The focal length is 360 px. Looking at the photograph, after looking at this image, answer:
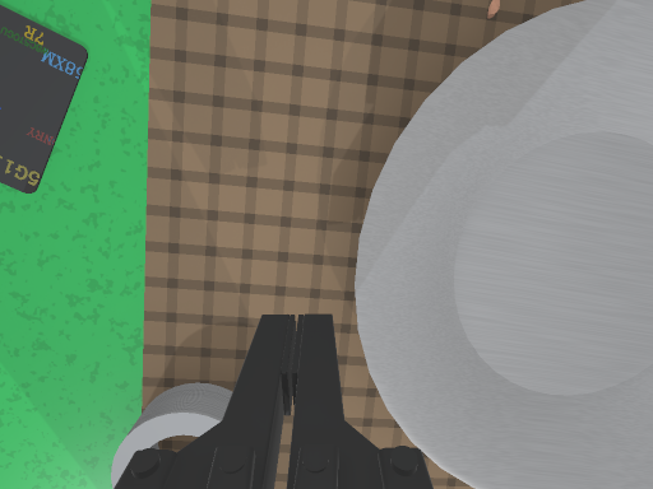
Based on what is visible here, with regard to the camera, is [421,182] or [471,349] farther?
[471,349]

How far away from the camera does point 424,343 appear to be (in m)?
0.134

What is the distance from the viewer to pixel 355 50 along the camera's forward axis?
12.7 cm

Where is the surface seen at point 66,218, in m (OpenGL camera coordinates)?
(-0.092, 0.009, -0.130)

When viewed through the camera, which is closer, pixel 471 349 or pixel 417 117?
pixel 417 117

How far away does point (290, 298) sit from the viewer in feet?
0.458

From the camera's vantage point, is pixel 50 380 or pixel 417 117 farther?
pixel 50 380

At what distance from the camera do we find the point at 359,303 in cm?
12.3

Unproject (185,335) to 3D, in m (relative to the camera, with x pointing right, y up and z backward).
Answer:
(-0.054, -0.035, -0.139)

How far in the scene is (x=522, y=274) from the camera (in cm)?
14.1

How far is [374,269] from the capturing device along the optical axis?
12.3 cm

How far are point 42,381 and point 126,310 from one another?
4.3 centimetres

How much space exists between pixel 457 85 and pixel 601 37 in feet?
0.167

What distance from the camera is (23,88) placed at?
0.398 ft

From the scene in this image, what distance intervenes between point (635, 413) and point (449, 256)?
10.3 centimetres

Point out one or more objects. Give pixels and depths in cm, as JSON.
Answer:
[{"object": "plate", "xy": [523, 259], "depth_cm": 14.0}]

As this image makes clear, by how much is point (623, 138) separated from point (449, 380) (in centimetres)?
11.1

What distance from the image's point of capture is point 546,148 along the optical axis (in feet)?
0.438
